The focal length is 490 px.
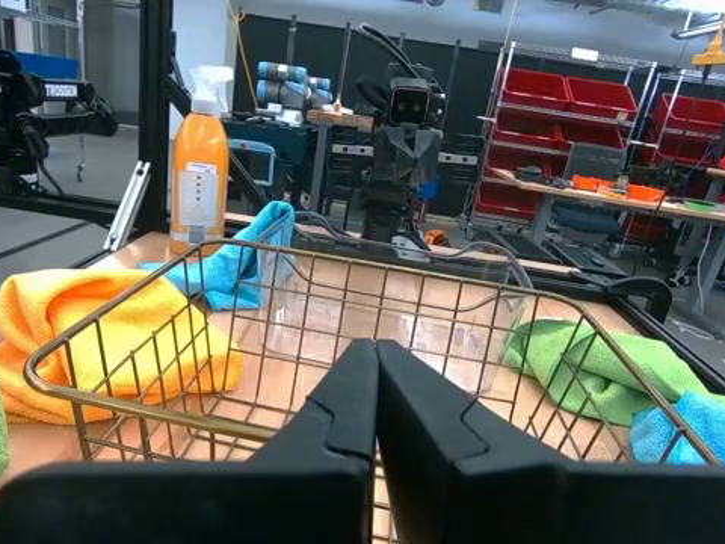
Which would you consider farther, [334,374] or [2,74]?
[2,74]

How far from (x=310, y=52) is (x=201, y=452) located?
4.446 m

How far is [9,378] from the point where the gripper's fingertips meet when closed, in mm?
329

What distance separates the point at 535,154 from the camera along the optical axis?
4.172 m

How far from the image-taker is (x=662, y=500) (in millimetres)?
37

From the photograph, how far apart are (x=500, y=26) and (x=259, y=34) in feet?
7.076

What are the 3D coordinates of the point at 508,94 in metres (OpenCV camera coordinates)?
(1.197, -1.468, 4.110)

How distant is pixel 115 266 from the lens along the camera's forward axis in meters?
0.594

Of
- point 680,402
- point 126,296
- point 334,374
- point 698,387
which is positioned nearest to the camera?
point 334,374

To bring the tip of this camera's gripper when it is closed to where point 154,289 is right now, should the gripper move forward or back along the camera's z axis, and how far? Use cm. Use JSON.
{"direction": "forward", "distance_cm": 28.5}

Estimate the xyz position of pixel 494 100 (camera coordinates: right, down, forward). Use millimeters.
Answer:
(1095, -1432, 4146)

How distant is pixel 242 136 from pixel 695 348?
2.779 meters

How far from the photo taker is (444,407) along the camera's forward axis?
0.243 feet

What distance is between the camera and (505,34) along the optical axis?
4452 millimetres

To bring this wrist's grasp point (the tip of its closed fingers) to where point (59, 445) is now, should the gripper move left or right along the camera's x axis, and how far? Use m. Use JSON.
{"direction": "left", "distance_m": 0.202}

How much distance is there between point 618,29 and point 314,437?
5.491 meters

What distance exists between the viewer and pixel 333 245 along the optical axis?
751mm

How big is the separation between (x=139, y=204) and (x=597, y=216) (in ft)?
13.152

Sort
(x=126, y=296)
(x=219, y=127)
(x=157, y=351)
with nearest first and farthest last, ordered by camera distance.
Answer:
(x=126, y=296) → (x=157, y=351) → (x=219, y=127)

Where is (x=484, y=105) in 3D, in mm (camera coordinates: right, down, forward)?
(1055, -1461, 4343)

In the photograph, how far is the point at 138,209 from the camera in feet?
2.266

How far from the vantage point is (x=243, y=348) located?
0.463 m

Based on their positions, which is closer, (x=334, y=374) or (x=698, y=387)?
(x=334, y=374)

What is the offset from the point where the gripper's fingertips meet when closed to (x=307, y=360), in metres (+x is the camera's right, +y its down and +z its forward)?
(-0.056, 0.064, 0.346)

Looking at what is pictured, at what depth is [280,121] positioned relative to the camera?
2.622 m

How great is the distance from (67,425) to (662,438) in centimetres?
42.5

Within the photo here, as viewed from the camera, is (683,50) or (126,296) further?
(683,50)
